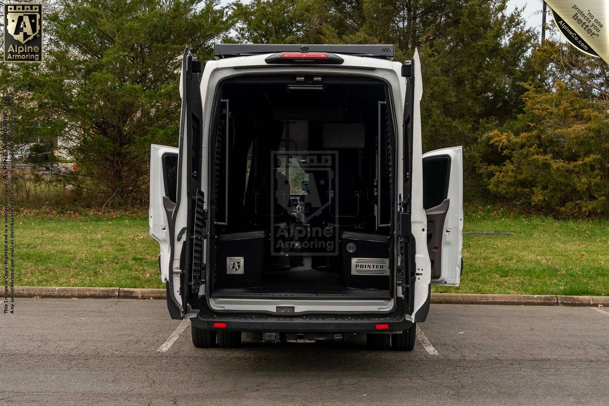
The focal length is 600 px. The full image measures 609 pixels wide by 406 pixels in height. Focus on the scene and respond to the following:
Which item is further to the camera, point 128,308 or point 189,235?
point 128,308

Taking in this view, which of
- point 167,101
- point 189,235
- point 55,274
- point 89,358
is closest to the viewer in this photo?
point 189,235

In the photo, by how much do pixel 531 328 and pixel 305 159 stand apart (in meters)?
3.36

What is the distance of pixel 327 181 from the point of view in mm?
7820

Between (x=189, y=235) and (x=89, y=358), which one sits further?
(x=89, y=358)

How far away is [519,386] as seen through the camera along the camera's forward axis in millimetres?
4906

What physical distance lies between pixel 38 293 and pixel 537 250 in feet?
29.3

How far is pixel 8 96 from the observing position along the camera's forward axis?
16812 millimetres

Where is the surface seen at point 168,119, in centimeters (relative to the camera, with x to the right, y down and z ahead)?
(-412, -256, 1834)

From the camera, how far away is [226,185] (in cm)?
613

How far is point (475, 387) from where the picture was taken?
4.88 m

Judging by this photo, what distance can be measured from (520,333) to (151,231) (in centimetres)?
425

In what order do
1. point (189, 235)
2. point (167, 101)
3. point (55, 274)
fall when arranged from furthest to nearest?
point (167, 101), point (55, 274), point (189, 235)

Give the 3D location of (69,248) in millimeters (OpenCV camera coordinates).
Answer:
(-4400, 847, 11305)

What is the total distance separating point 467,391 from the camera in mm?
4789

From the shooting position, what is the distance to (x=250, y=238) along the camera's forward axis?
5531 millimetres

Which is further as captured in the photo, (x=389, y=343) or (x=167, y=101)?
(x=167, y=101)

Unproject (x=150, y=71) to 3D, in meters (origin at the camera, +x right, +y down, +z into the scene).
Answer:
(-4.78, -4.08, 18.69)

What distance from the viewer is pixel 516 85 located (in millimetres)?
21281

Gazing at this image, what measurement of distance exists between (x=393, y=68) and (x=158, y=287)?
516 cm

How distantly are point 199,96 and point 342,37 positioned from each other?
18229mm

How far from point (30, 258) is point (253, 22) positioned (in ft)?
48.8

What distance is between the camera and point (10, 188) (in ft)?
58.4
